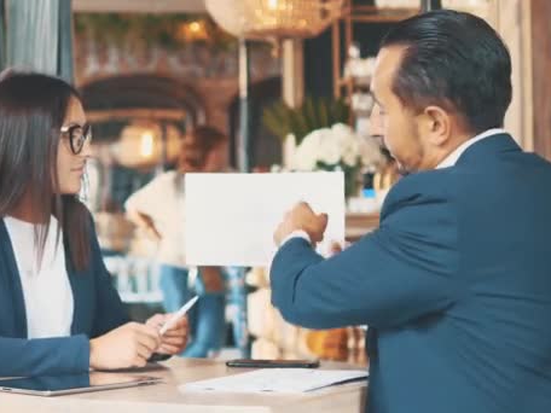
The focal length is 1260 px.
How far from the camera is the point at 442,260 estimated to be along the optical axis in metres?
2.03

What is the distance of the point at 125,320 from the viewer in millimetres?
3140

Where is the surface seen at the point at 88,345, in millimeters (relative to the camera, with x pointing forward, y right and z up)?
(2538, -377, -282)

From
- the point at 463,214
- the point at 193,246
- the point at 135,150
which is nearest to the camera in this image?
the point at 463,214

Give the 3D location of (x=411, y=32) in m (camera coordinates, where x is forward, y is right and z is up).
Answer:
(2.17, 0.23, 0.30)

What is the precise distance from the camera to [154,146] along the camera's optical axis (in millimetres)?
13674

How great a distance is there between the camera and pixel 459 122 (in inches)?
85.1

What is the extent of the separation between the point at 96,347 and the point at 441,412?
79 cm

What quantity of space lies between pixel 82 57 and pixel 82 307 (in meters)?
10.4

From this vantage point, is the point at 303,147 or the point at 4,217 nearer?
the point at 4,217

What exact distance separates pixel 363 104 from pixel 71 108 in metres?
4.58

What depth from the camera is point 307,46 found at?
8.94 metres

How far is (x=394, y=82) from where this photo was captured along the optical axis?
86.5 inches

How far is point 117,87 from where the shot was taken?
1348 cm

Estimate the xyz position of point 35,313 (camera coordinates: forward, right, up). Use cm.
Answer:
(282, -54, -24)

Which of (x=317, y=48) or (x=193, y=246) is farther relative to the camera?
(x=317, y=48)

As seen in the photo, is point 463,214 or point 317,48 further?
point 317,48

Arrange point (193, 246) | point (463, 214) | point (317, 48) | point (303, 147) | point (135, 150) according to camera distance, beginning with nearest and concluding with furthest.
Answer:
point (463, 214) → point (193, 246) → point (303, 147) → point (317, 48) → point (135, 150)

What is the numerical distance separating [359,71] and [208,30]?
5.71 metres

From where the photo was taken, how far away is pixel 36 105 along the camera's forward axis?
9.16 ft

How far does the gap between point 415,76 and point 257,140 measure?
11208 mm

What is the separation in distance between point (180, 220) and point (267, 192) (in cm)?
441

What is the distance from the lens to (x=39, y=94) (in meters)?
2.80
